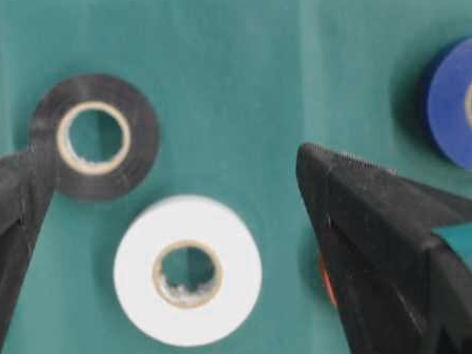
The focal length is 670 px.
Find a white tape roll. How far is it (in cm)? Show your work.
Pixel: (175, 316)
Endpoints: (135, 324), (240, 219)
Span in the image = √((240 − 135)² + (324 − 219)²) = 148 px
Physical span ≈ 7.8 cm
Depth = focal length × physical span ÷ span in the image = 670 × 7.8 ÷ 148 = 35.3 cm
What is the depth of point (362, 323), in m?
0.128
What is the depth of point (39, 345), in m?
0.372
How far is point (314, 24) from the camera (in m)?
0.359
